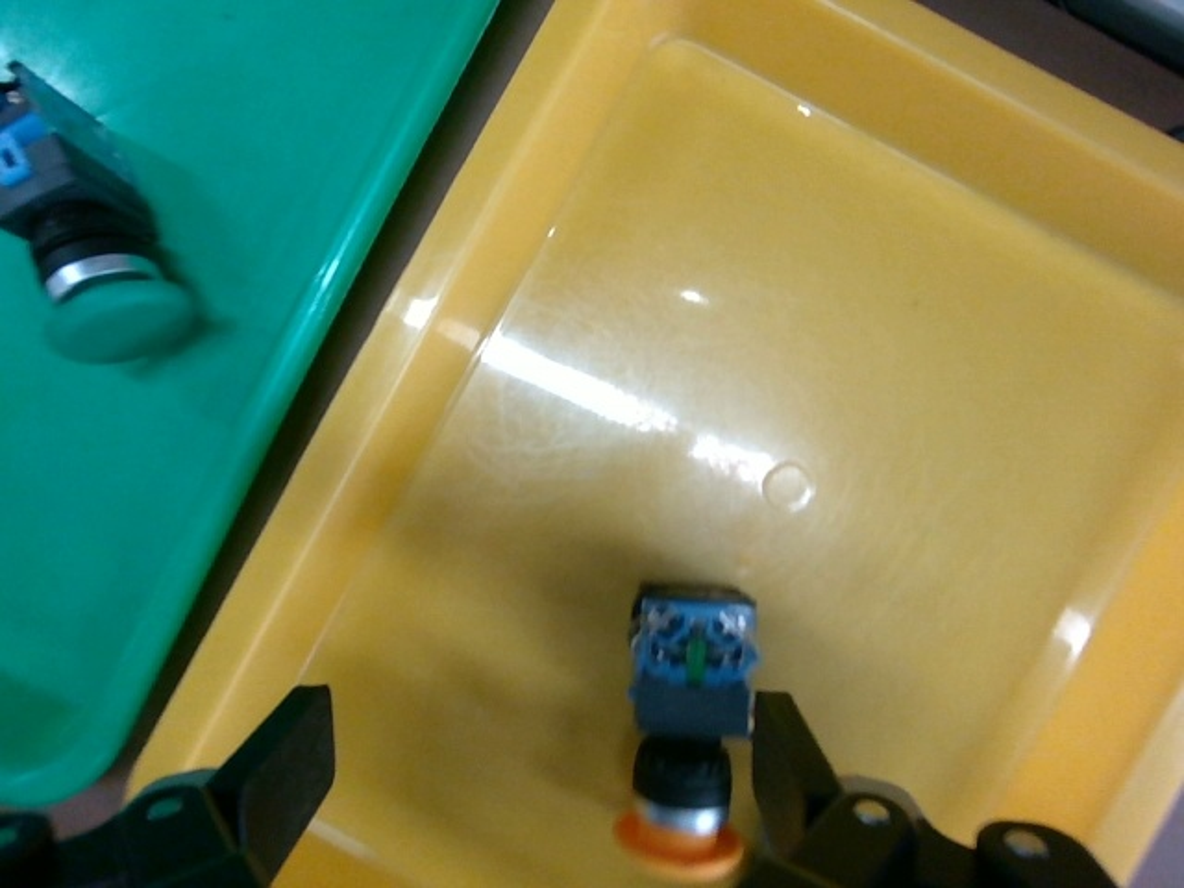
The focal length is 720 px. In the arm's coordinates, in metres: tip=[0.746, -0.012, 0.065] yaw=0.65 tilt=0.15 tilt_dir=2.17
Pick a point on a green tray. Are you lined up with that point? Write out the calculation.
Green tray: at (269, 124)
Spot straight below the gripper: (559, 639)
Offset right in the image ≈ -0.093 m
Offset up in the image ≈ 0.167 m
Image right, in the arm's axes = (cos(yaw), sin(yaw)) = (cos(0.65), sin(0.65)) = (0.796, 0.605)
Image up, in the arm's axes = (-sin(yaw), cos(yaw)) = (-0.605, 0.796)
Move = offset right × image right + offset up × image up = -0.093 × (0.796, 0.605) + 0.167 × (-0.605, 0.796) = (-0.175, 0.077) m
Target = tip + move = (0.746, -0.012) + (-0.175, 0.077) = (0.571, 0.065) m
Length of the move = √((-0.175)² + 0.077²) = 0.191 m
Lined up (within 0.02 m)? 0.191 ≥ 0.02, so no
